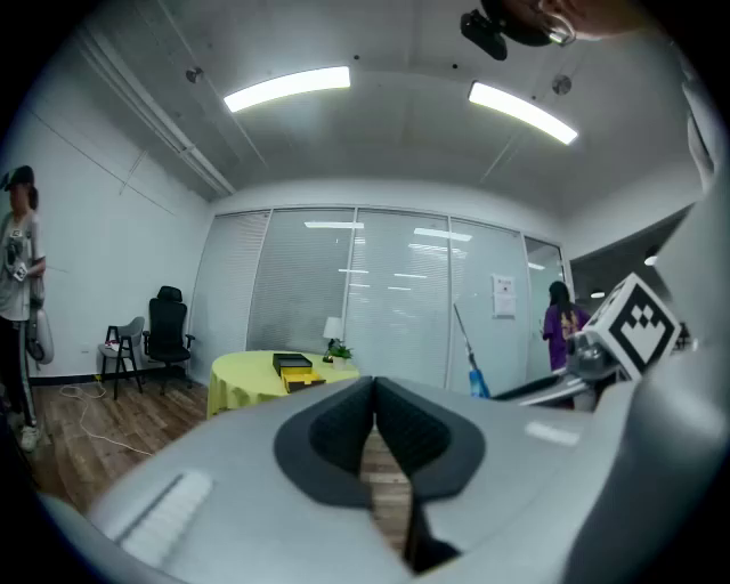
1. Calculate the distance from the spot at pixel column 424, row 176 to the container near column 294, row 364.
Roughly 2.56 m in a straight line.
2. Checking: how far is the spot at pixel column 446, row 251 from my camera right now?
It's about 1.82 m away.
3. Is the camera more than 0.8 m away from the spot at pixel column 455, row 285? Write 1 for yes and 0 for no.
1
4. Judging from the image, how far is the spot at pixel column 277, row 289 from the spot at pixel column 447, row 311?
That's roughly 1.85 m.
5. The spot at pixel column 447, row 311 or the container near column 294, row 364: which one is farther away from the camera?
The farther one is the spot at pixel column 447, row 311.
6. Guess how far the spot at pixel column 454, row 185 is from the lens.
Approximately 1.98 m.
